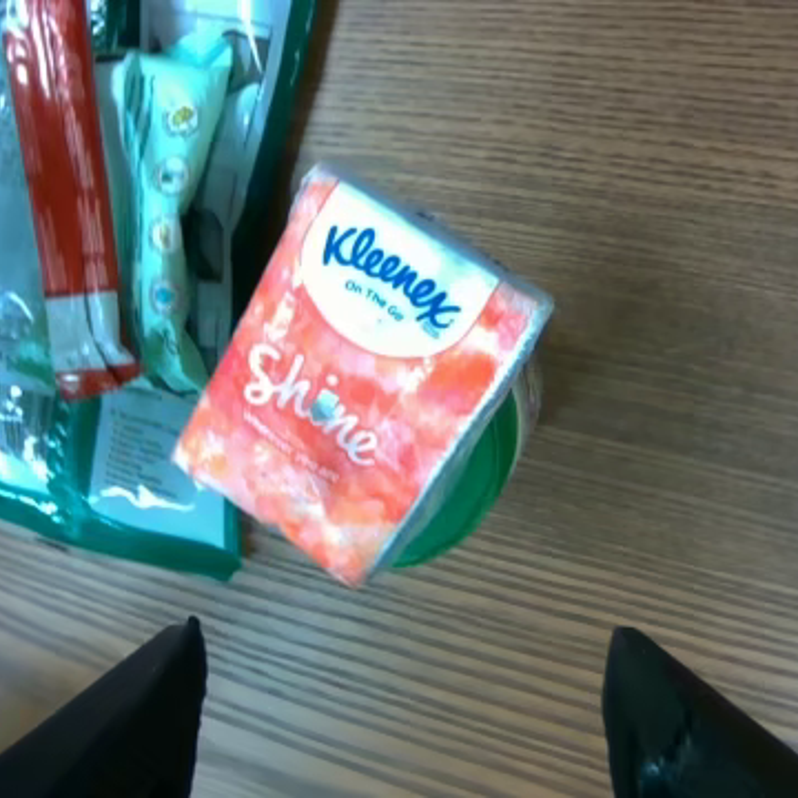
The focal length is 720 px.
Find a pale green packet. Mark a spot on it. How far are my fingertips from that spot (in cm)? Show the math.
Where the fingertips would meet: at (401, 661), depth: about 9.5 cm
Pale green packet: at (171, 87), depth: about 22.7 cm
Forward = object depth - fingertip depth = 22.7 - 9.5 = 13.2 cm
Right of the fingertips: about -7.3 cm
Down from the fingertips: about -13.3 cm
Distance = sqrt(forward^2 + right^2 + down^2) = sqrt(13.2^2 + (-7.3)^2 + (-13.3)^2) = 20.1 cm
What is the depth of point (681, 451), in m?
0.235
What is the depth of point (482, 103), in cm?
23.1
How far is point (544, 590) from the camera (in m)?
0.259
